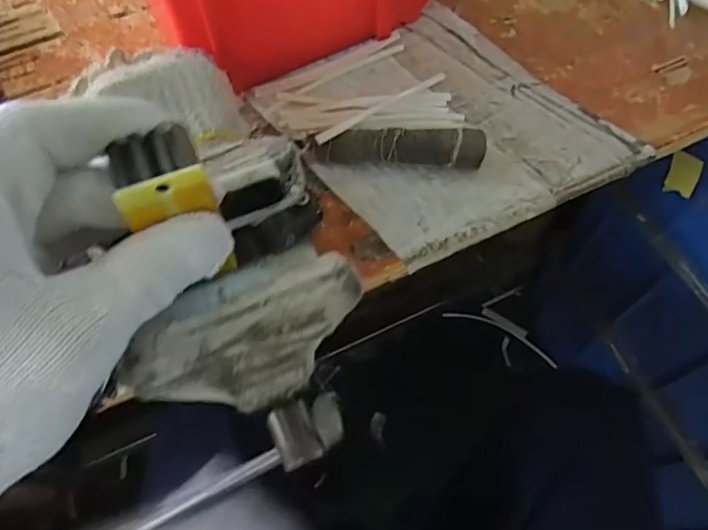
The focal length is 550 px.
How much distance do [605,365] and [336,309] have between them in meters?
0.86

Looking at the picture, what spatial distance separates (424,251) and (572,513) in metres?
0.30

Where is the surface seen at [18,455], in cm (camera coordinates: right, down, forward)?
(-10.5, 6.0, 17.4)

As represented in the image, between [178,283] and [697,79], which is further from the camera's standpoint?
[697,79]

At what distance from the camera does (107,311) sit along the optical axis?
18.3 centimetres

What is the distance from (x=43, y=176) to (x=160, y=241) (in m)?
0.04

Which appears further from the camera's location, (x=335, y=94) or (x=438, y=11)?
(x=438, y=11)

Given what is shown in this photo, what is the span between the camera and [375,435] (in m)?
1.09

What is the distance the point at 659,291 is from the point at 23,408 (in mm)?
804

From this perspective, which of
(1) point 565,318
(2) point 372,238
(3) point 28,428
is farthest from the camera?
(1) point 565,318

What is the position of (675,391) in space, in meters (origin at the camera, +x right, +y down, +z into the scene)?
(0.483, 0.190, 0.833)

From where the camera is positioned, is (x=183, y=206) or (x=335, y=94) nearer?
(x=183, y=206)

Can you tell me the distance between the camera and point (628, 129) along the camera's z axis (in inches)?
17.26

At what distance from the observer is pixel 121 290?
7.35 inches

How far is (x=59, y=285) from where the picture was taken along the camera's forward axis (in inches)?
7.08

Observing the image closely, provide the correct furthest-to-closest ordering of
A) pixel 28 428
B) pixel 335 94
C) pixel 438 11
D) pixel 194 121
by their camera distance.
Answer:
pixel 438 11, pixel 335 94, pixel 194 121, pixel 28 428

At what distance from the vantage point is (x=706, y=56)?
0.48m

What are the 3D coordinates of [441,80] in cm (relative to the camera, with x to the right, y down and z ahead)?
(7.3, -15.3, 45.8)

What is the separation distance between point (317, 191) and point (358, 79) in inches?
4.58

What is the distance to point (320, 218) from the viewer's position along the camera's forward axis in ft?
1.32

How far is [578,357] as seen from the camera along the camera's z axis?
102.0 centimetres

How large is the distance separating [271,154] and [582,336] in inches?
34.66

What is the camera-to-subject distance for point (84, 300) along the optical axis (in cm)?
18.1
